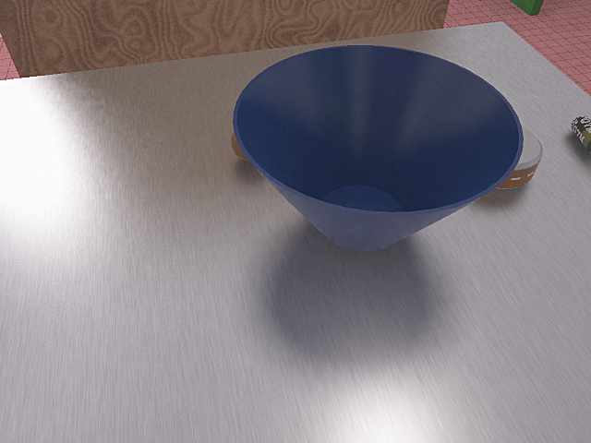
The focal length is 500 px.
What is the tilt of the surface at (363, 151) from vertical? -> 31 deg
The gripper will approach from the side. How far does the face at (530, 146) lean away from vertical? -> 90 deg
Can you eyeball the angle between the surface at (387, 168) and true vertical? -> 31 deg
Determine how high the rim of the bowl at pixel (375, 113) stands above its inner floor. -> 0.119 meters
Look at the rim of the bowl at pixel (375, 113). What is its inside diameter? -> 0.226 meters
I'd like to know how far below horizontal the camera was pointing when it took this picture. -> 47 deg
